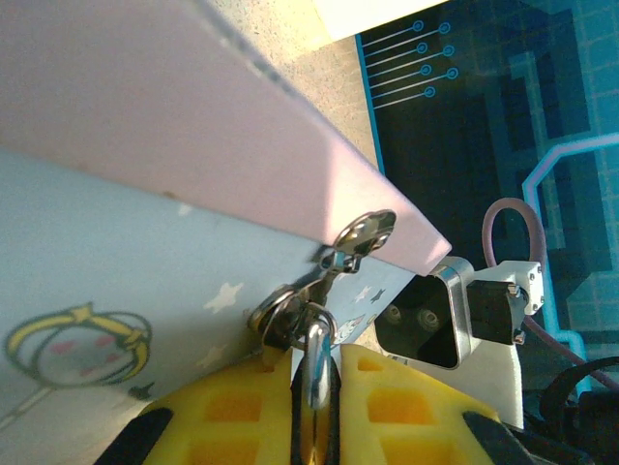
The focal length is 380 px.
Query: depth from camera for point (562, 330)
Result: 0.570 meters
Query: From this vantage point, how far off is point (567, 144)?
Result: 0.545 meters
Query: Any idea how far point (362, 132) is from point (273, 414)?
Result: 0.526 meters
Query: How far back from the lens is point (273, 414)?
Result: 0.062 meters
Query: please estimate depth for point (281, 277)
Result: 0.072 meters
